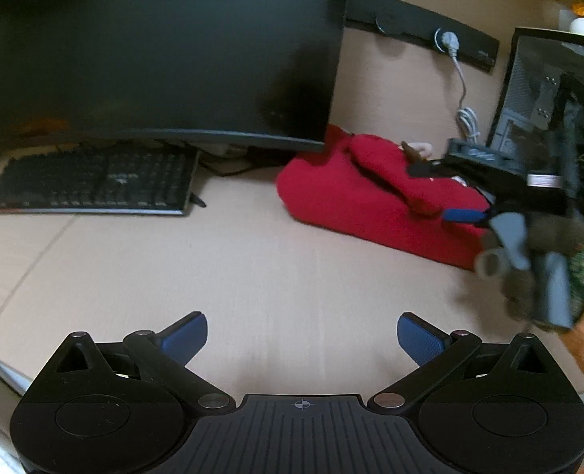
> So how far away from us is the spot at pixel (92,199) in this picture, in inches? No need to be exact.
Its depth is about 14 inches.
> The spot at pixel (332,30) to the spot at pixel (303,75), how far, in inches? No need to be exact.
That's roughly 3 inches.
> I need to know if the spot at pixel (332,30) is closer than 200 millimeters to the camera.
no
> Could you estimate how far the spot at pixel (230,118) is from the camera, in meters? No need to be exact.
Roughly 0.40 meters.
